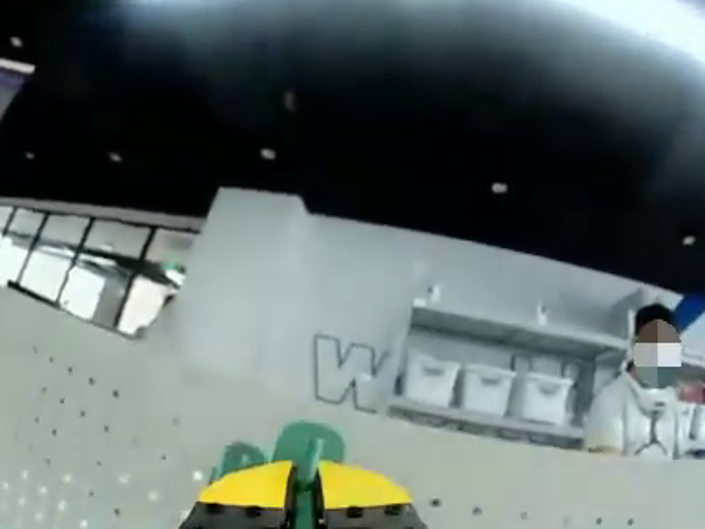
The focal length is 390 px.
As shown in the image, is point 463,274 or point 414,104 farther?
point 463,274

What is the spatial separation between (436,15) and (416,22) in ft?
0.362

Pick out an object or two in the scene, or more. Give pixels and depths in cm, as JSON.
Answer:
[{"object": "green hook", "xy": [303, 447], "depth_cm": 11.9}, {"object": "pegboard", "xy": [77, 455], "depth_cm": 19.1}]

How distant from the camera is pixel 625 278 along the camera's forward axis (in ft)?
8.776

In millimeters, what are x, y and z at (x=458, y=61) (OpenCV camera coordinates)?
(569, -1041, 1744)

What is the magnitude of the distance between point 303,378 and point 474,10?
95.68 inches

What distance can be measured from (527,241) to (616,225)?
74.3 cm

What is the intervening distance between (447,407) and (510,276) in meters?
1.261

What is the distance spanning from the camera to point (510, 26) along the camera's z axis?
148.3 cm

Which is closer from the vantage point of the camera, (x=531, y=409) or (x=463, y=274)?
(x=531, y=409)

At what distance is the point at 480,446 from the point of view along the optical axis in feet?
0.579

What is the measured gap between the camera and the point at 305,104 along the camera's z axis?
2.245 metres

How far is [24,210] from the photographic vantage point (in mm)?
3824

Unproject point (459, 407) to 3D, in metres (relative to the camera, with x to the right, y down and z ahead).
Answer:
(0.587, 0.747, 1.902)

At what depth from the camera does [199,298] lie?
2.672 m

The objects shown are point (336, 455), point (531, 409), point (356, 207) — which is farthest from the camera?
point (356, 207)

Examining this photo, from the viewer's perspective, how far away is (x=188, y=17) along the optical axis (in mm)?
1742

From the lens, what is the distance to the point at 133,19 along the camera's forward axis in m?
1.737
